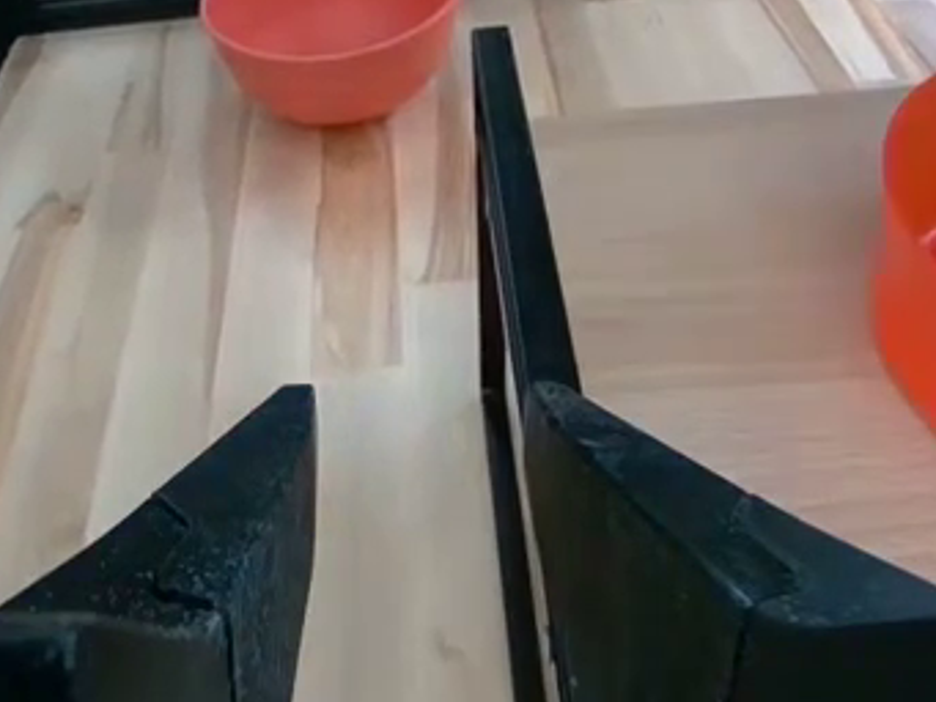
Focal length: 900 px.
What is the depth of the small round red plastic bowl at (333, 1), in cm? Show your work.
True size ≈ 14.4 cm
Opposite edges: (204, 26), (454, 26)
Apparent size = 454 - 204 = 250 px
Distance from the camera = focal length · true size / apparent size = 900 · 14.4 / 250 = 51.8 cm
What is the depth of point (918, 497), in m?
0.186
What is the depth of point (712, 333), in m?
0.220
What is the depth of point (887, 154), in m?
0.185
